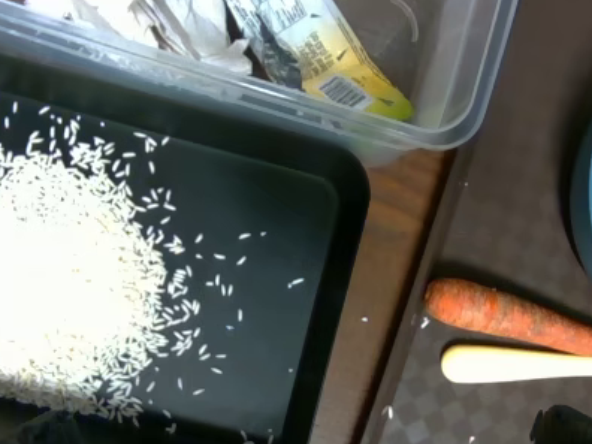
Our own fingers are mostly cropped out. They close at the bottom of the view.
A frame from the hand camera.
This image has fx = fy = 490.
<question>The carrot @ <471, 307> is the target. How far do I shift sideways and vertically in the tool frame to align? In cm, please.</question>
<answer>9.3 to the right / 6.9 down</answer>
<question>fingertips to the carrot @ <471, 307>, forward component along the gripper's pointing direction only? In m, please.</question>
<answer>0.160</answer>
